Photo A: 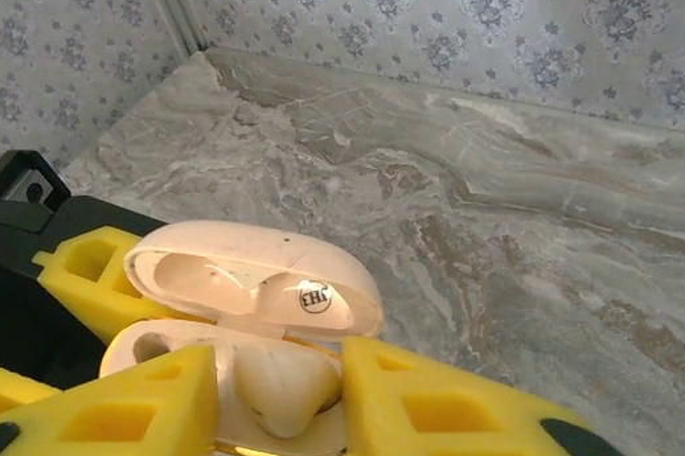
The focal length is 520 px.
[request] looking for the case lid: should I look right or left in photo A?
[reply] left
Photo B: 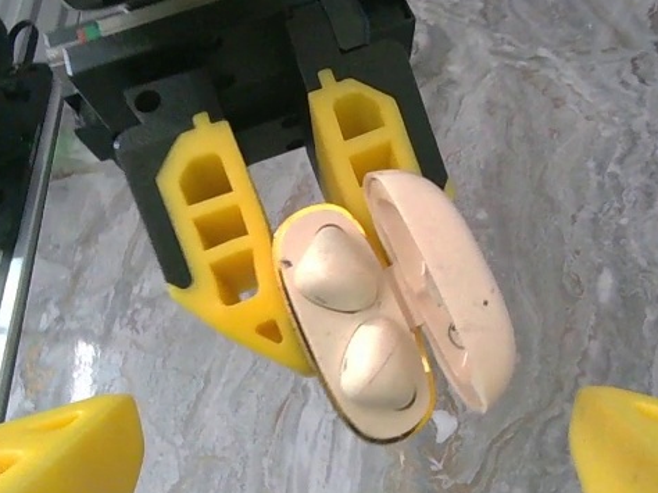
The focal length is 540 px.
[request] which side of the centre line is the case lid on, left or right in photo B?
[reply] right
